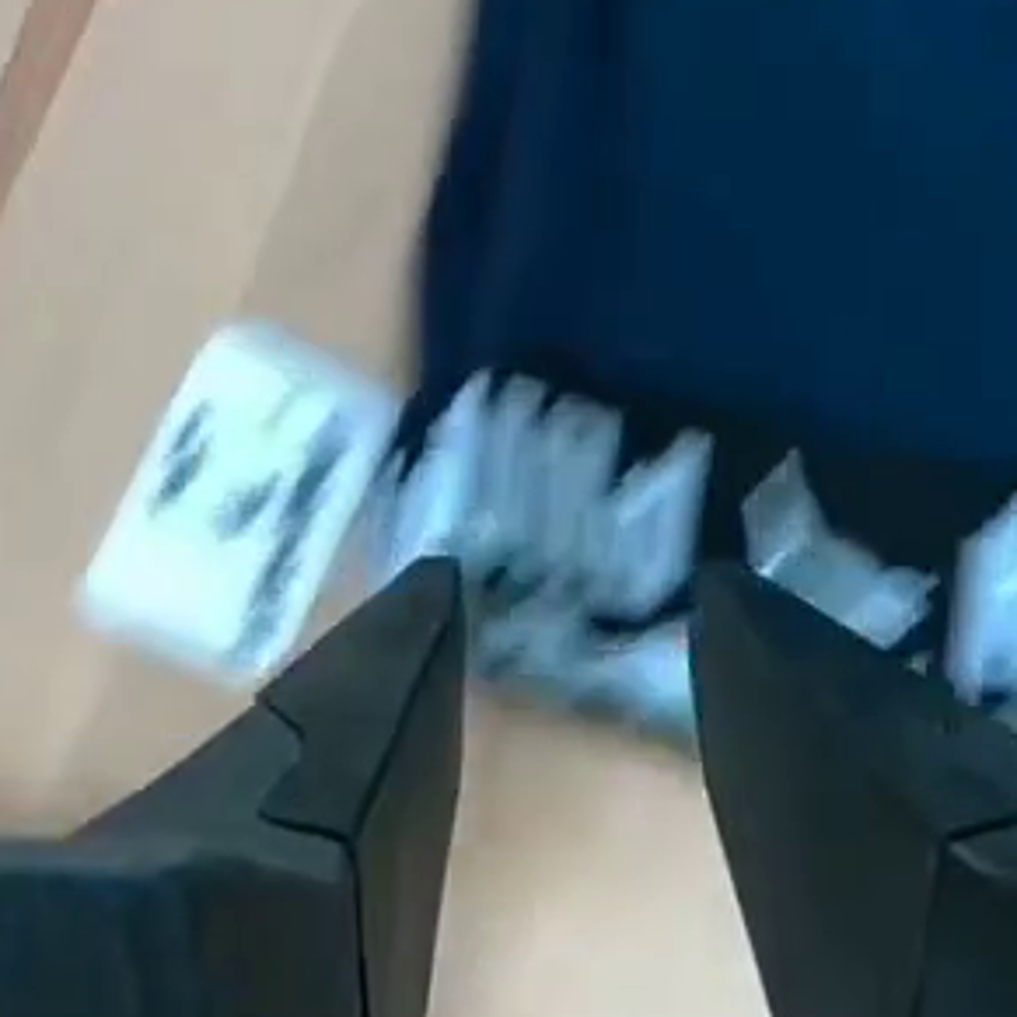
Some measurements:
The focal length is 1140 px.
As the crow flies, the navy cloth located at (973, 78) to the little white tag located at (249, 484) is six inches.
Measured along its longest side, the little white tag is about two inches.
